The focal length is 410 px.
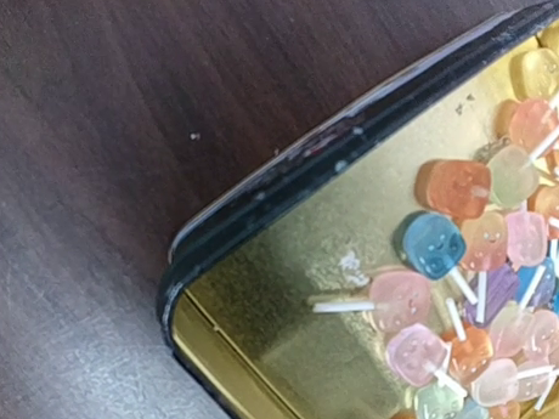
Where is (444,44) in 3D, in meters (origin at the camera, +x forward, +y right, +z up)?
(0.136, 0.060, 0.062)

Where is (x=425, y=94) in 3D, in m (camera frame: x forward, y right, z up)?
(0.081, 0.031, 0.025)

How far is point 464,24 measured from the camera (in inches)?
5.39

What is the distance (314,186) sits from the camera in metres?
0.075

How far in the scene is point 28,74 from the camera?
11.0 cm

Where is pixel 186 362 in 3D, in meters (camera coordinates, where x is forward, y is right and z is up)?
(0.074, -0.018, -0.029)

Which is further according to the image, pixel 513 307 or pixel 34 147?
pixel 513 307

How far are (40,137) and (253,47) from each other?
0.238 ft

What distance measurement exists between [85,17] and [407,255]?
0.133m

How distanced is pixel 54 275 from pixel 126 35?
0.261 feet

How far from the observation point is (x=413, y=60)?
0.440 feet

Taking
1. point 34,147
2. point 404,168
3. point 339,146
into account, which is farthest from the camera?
point 404,168

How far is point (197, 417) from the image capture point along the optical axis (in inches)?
5.24

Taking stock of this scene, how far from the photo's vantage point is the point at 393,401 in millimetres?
142

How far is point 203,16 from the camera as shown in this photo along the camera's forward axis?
0.391ft

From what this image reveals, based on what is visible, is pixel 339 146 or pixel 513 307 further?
pixel 513 307

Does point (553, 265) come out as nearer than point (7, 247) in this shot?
No

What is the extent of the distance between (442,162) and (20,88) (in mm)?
143

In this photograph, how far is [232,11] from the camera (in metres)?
0.121

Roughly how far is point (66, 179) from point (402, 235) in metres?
0.112

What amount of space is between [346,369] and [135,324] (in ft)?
0.247

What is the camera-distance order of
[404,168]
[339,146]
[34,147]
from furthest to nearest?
[404,168]
[34,147]
[339,146]

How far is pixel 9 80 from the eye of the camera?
4.28 inches
